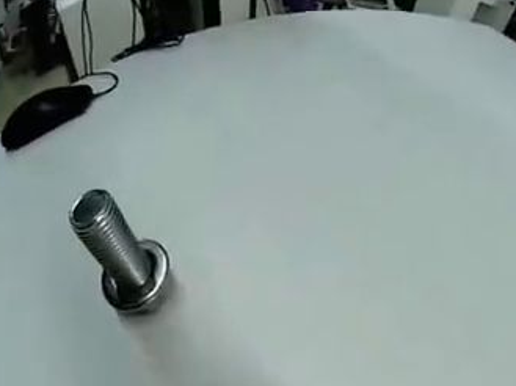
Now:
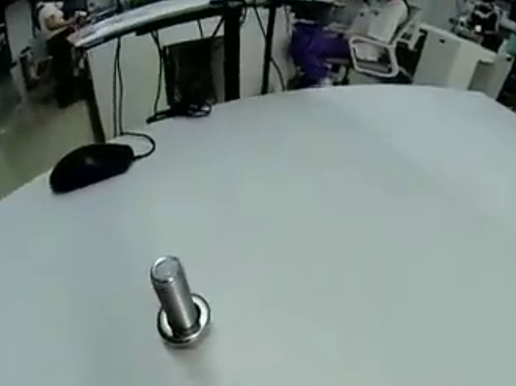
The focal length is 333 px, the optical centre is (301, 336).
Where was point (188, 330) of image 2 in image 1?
[142, 289]
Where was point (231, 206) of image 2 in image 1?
[204, 131]
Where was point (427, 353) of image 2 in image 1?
[462, 306]
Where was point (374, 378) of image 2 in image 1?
[396, 341]
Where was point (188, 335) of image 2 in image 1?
[143, 295]
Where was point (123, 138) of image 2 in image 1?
[84, 80]
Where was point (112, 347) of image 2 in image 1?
[59, 320]
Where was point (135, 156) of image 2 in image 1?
[95, 94]
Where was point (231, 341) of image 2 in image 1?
[202, 298]
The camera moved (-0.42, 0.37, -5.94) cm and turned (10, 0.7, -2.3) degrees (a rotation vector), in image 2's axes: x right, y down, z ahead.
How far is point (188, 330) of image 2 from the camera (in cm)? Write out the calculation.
Same point in image 1: (142, 289)
Lens distortion: too large to triangulate
Depth by eye ≈ 20.3 cm
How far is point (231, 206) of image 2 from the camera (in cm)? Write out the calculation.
Same point in image 1: (204, 131)
Lens distortion: too large to triangulate
Depth by eye ≈ 28.5 cm
